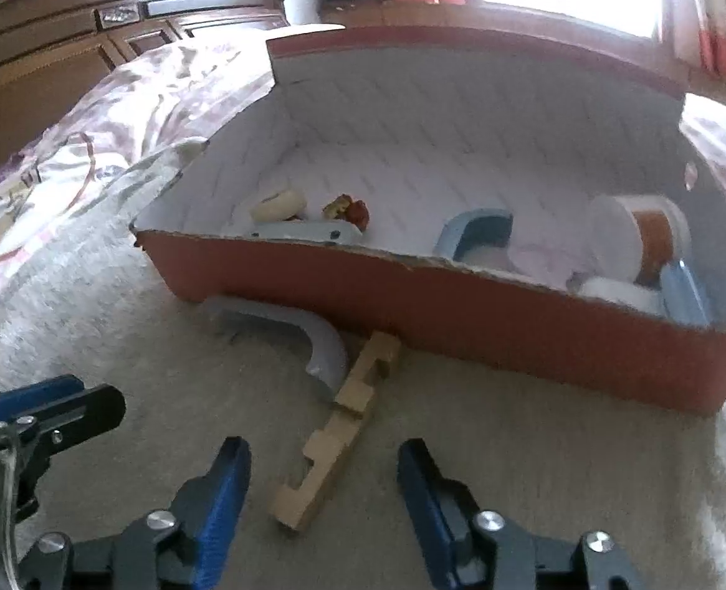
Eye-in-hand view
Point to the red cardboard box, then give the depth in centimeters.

(x=461, y=309), 11.8 centimeters

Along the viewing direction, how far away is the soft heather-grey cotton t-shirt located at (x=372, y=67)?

I can't spot any soft heather-grey cotton t-shirt.

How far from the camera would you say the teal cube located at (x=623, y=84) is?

I can't spot any teal cube.

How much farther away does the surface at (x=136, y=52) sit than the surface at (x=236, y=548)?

71.8 centimeters

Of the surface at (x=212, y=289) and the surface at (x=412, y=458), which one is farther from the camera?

The surface at (x=212, y=289)

